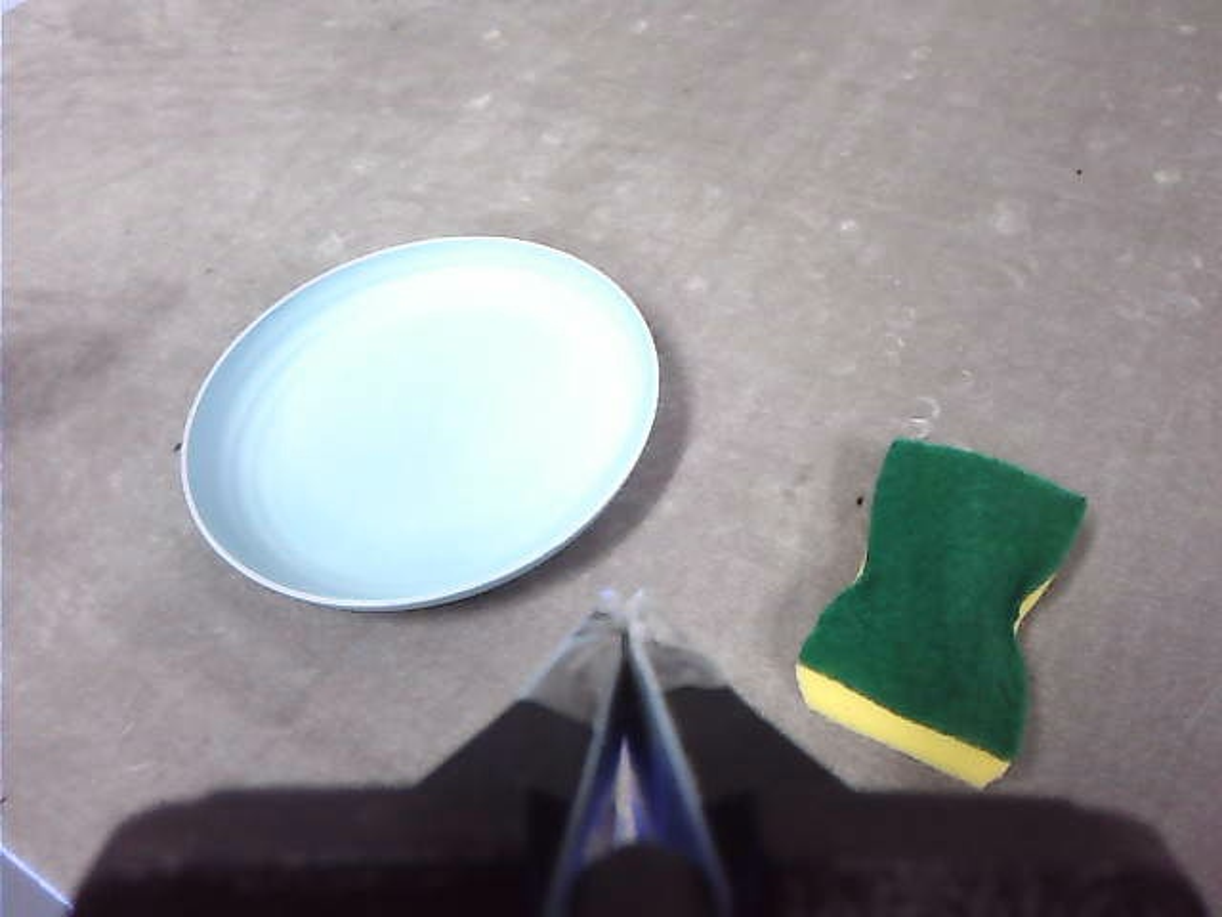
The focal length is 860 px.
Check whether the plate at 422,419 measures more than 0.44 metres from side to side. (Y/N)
N
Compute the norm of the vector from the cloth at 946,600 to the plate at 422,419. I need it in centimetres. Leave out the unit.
22.7
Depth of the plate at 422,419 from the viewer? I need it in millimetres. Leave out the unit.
380
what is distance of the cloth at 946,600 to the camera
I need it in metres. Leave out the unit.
0.275
